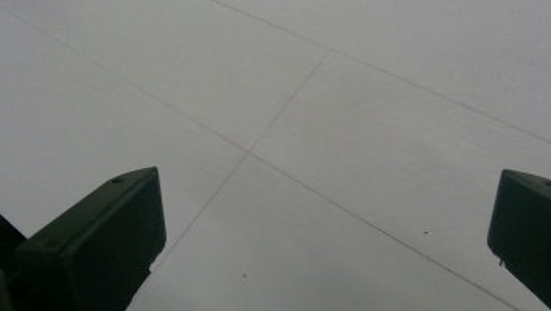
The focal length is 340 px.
The image puts the spot at pixel 413,216 at a depth of 17.2 centimeters.
A straight line from the spot at pixel 42,70 to the spot at pixel 498,31 would be 32.3 centimeters long.
The spot at pixel 42,70 sits 25.8 centimeters from the camera.
Judging by eye, the spot at pixel 193,31 is 25.6 centimeters from the camera.
The actual distance between the spot at pixel 413,216 and the spot at pixel 25,235 is close to 21.6 centimeters.
